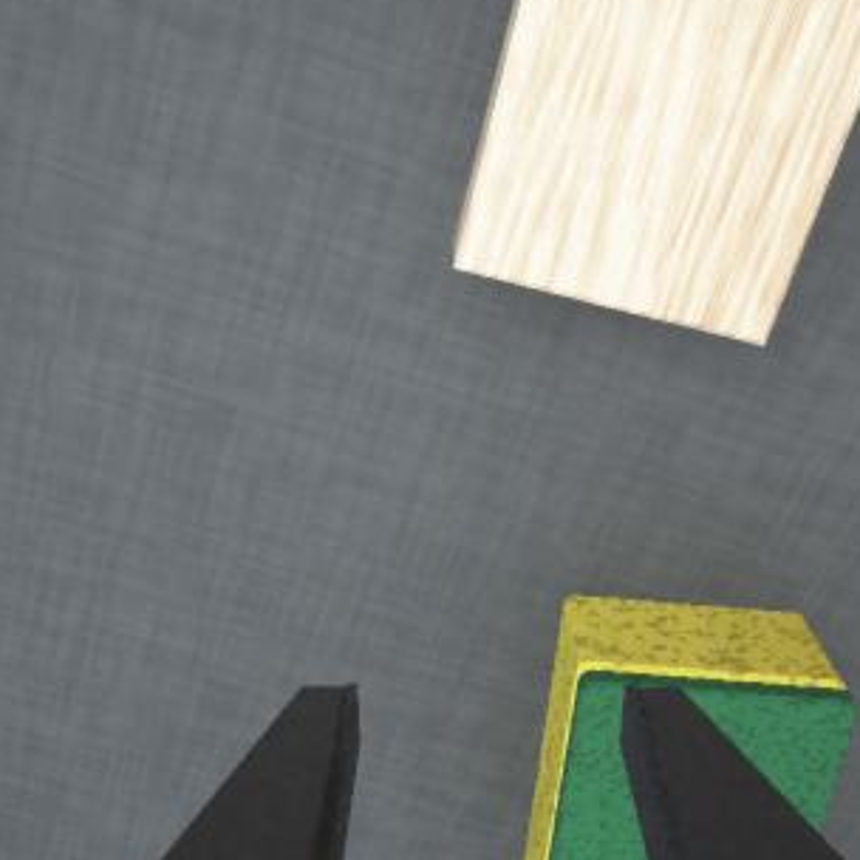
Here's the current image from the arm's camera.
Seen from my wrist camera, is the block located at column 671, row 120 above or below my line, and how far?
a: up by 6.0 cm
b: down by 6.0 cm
a

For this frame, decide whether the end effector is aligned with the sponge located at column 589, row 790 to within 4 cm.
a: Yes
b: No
b

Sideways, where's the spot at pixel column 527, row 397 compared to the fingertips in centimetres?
Right by 1.1 cm.

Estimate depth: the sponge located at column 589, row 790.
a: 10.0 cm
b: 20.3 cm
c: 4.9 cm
b

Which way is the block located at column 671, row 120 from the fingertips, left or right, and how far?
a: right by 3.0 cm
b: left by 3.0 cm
a

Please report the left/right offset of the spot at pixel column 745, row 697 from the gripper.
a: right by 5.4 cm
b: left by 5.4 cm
a

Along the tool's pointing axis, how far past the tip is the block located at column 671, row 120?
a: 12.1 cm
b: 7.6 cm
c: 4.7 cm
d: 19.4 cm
b

